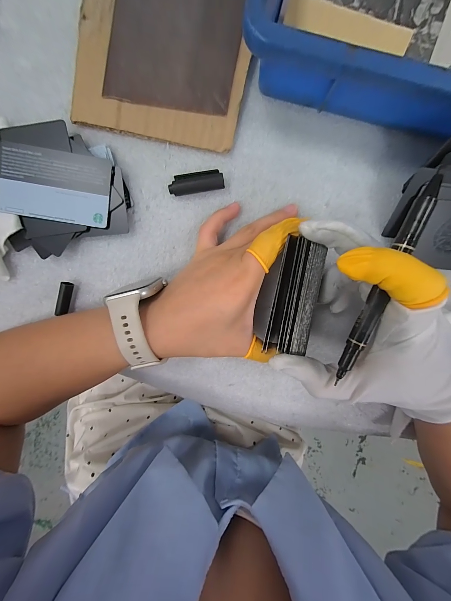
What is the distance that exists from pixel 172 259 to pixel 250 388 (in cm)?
14.0

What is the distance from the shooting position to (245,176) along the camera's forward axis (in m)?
0.204

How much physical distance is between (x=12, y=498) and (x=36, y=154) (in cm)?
24.4

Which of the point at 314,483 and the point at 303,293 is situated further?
the point at 314,483

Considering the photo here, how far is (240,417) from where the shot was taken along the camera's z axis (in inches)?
14.95

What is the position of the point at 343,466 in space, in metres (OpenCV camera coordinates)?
(0.512, 0.723, 1.060)

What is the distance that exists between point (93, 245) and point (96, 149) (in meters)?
0.077

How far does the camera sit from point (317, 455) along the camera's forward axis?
1.059 m

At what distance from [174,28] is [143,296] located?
7.76 inches

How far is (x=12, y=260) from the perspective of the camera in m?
0.210

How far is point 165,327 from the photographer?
0.545ft

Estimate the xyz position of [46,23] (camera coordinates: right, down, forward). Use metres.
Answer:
(-0.138, -0.214, 0.188)

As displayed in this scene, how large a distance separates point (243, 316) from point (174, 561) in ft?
0.548

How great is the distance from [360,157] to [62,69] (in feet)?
0.817

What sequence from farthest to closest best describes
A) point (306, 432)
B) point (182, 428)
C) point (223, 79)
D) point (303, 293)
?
point (306, 432), point (182, 428), point (223, 79), point (303, 293)

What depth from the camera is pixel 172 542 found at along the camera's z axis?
0.168 metres

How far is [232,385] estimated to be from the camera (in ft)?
0.749

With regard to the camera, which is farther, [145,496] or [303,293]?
[145,496]

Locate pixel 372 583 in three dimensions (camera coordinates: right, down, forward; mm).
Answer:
(106, 205, 176)

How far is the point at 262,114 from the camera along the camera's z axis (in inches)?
7.84

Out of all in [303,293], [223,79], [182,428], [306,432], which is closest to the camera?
[303,293]

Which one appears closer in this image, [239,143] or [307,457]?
[239,143]

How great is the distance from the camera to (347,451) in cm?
105.2
